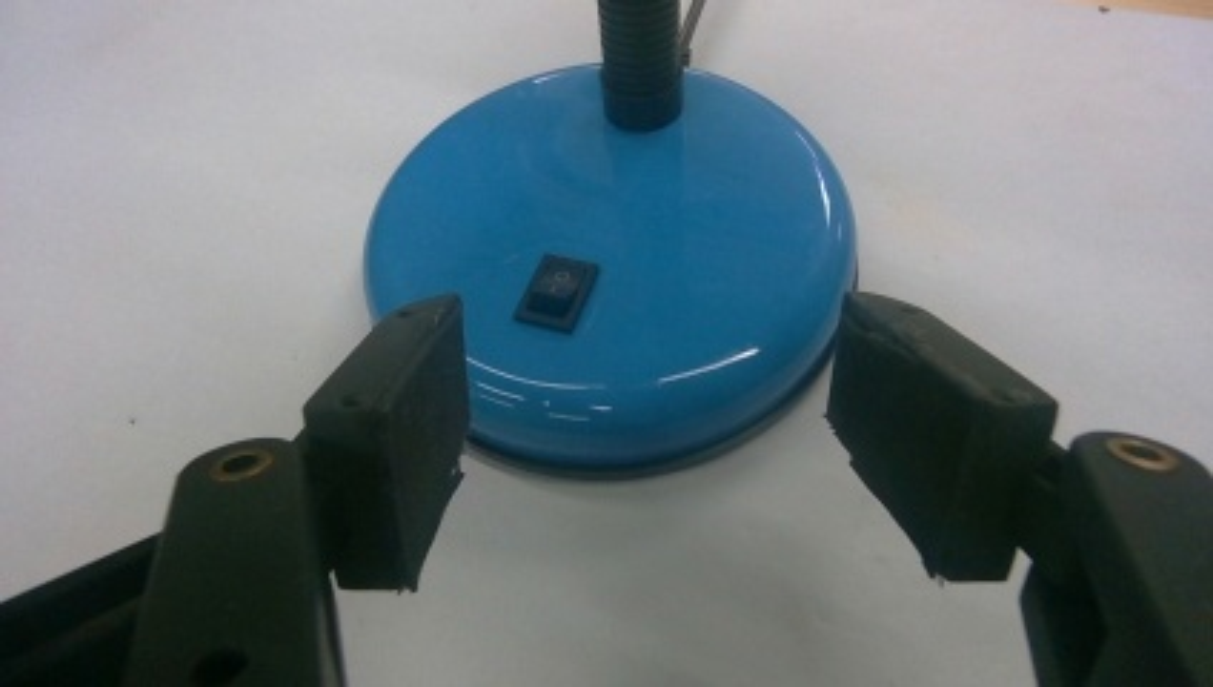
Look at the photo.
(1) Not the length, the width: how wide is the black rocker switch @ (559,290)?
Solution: 1.4 cm
